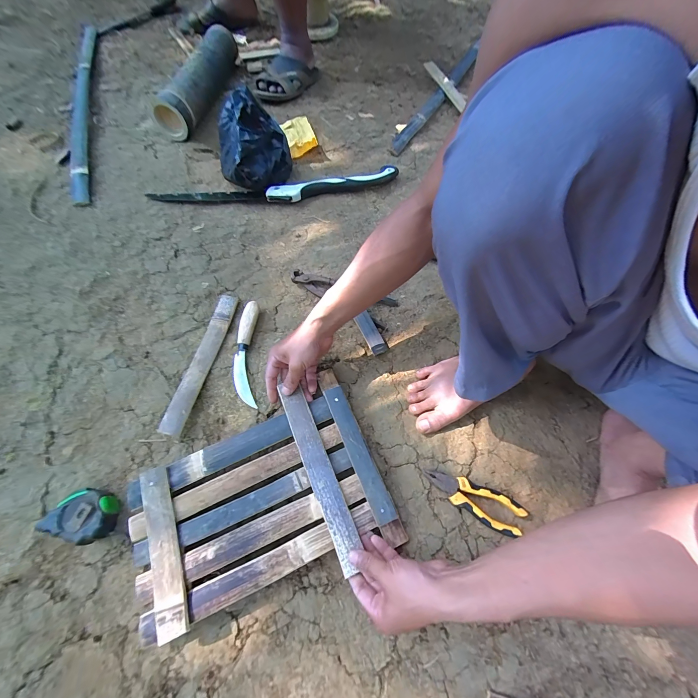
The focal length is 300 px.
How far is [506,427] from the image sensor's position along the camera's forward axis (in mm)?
505

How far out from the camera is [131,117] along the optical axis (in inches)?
35.00

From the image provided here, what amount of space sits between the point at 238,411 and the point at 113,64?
1399 millimetres

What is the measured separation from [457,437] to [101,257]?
80.3 centimetres

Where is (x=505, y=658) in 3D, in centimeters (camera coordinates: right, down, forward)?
(20.3, 40.1, 38.4)

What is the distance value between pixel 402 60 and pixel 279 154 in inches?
30.38

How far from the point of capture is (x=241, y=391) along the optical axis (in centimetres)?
52.7

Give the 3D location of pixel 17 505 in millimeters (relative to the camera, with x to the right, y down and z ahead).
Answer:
(-508, 240, 455)

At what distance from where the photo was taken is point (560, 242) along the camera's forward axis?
0.170 m

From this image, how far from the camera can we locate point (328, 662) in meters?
0.389

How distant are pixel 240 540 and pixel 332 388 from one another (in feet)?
0.819

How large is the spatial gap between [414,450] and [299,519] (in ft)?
0.664

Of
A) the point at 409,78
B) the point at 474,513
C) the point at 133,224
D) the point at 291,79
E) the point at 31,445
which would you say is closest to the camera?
the point at 474,513

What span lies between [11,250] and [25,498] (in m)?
0.548

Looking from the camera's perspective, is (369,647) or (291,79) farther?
(291,79)

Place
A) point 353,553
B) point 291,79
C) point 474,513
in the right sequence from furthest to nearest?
point 291,79, point 474,513, point 353,553

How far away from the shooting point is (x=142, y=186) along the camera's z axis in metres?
0.733

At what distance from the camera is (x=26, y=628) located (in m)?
0.393

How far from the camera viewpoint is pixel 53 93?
0.967m

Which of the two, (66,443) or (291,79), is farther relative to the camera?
(291,79)

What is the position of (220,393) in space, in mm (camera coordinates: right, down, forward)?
(-231, 80, 533)

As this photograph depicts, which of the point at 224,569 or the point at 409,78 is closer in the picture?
the point at 224,569

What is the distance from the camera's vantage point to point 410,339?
579 mm
